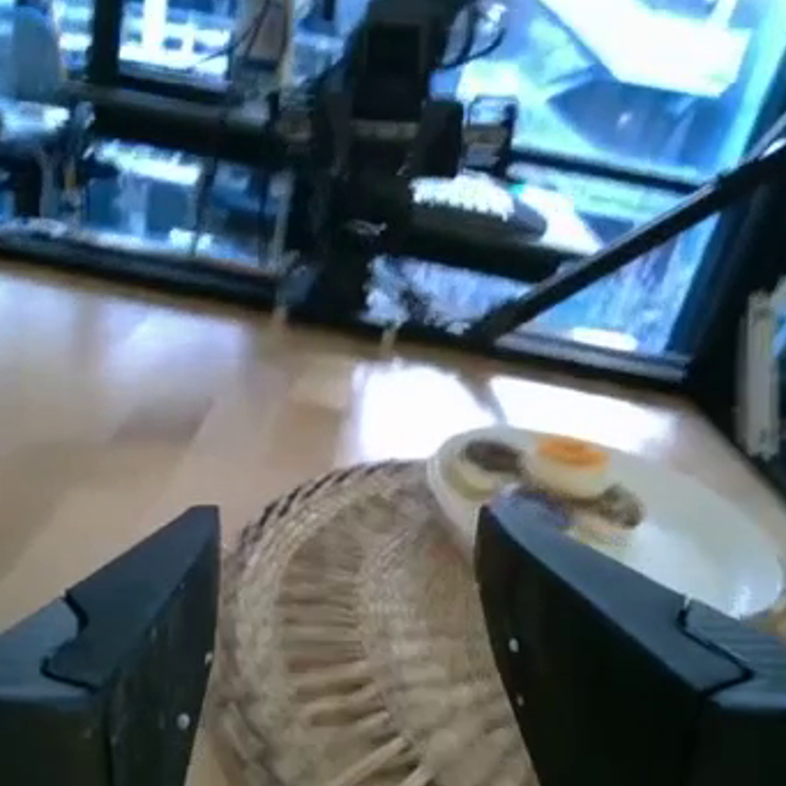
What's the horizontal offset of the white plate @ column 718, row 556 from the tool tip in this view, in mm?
245 mm to the right
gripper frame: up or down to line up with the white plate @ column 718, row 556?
down
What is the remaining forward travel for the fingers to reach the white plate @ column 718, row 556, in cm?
28.5 cm
